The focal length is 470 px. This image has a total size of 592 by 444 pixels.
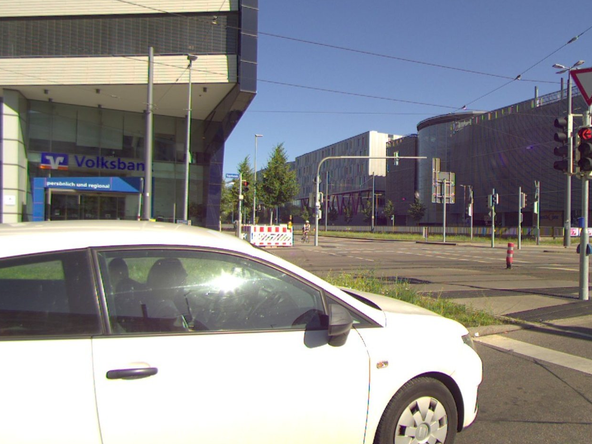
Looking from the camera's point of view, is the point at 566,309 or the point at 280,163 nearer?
the point at 566,309

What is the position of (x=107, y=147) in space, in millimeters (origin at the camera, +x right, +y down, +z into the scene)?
(-12194, -4718, 32793)

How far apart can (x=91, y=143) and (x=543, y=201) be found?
67.7 meters

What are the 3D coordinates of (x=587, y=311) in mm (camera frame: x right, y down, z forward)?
(4659, 1391, 6929)

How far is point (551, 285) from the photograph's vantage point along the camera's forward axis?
31.1ft

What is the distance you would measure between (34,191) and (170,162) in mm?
8337

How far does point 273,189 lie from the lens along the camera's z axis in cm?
3611

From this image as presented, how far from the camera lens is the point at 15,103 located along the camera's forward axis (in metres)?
29.3

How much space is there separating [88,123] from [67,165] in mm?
4392

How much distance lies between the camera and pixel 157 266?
2687mm

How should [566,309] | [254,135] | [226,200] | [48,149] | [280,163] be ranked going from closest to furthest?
[566,309], [48,149], [280,163], [254,135], [226,200]

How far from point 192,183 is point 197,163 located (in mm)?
4976

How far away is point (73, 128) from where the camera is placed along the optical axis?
1278 inches

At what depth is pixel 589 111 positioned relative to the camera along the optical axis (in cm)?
839

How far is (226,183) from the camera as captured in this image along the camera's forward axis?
56.0 metres

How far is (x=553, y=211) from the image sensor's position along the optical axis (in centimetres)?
7170

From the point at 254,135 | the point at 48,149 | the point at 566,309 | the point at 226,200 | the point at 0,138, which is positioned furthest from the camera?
the point at 226,200

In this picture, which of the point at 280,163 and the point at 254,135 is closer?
the point at 280,163

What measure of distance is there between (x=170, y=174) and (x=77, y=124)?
6.36 metres

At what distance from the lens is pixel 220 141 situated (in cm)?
3216

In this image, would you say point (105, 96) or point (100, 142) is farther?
point (100, 142)

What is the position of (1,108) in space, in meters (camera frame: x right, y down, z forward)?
(-16.48, -6.20, 29.11)

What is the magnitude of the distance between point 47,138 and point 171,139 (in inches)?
352
